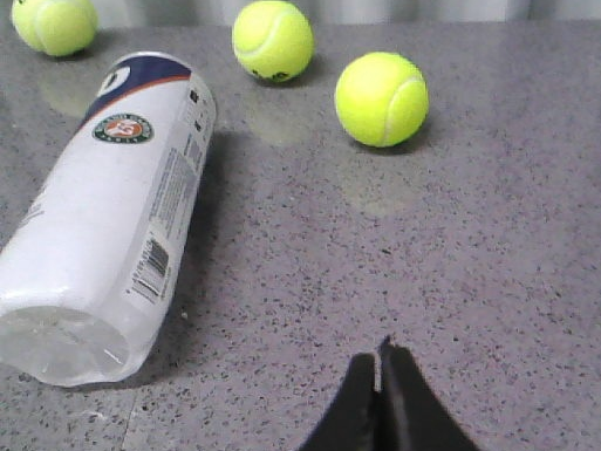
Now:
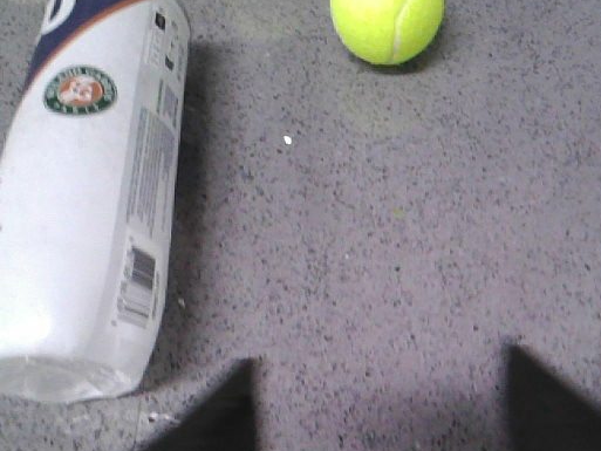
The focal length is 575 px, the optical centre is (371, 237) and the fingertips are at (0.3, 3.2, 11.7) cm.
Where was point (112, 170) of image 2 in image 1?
[142, 183]
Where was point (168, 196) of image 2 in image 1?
[185, 216]
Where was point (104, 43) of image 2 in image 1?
[147, 102]
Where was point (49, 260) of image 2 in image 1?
[81, 233]
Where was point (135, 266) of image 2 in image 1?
[152, 253]
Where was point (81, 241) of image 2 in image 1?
[110, 224]
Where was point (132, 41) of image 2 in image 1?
[170, 104]
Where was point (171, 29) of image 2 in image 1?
[202, 104]
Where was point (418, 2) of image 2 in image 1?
[407, 92]
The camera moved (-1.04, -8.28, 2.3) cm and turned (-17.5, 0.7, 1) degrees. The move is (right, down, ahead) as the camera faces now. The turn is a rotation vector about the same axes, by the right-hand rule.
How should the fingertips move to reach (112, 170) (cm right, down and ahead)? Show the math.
Same point in image 1: (142, 183)
Lens distortion: small
Corrected for the turn = (142, 183) rotated by (17.5, -0.7, -1) degrees = (113, -2)
Disparity in y = -2 − 170 = -172 px
Pixels from centre = -2 − 237 = -239 px
Depth = (focal length × move down − pixels from centre × move ahead) ÷ disparity = (575 × (-8.28) − (-239) × 2.3) ÷ (-172) = (-4761 − (-549.7)) ÷ (-172) = -4211.3 ÷ (-172) = 24.5 cm
Right of the camera = (x − centre x) × depth ÷ focal length = (112 − 371) × 24.5 ÷ 575 = -11.0 cm
Down from the camera = (y − centre y) × depth ÷ focal length = (170 − 237) × 24.5 ÷ 575 = -2.9 cm
From the fingertips = (right, down, depth) − fingertips = (-11.0, -2.9, 24.5) − (0.3, 3.2, 11.7) = (-11.3, -6.1, 12.8) cm
Would the fingertips close on that exact spot? no
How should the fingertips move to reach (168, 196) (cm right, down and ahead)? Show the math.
Same point in image 1: (185, 216)
Lens distortion: small
Corrected for the turn = (185, 216) rotated by (17.5, -0.7, -1) degrees = (164, 36)
Disparity in y = 36 − 196 = -160 px
Pixels from centre = 36 − 237 = -201 px
Depth = (focal length × move down − pixels from centre × move ahead) ÷ disparity = (575 × (-8.28) − (-201) × 2.3) ÷ (-160) = (-4761 − (-462.3)) ÷ (-160) = -4298.7 ÷ (-160) = 26.9 cm
Right of the camera = (x − centre x) × depth ÷ focal length = (168 − 371) × 26.9 ÷ 575 = -9.5 cm
Down from the camera = (y − centre y) × depth ÷ focal length = (196 − 237) × 26.9 ÷ 575 = -1.9 cm
From the fingertips = (right, down, depth) − fingertips = (-9.5, -1.9, 26.9) − (0.3, 3.2, 11.7) = (-9.8, -5.1, 15.2) cm
Would the fingertips close on that exact spot? no
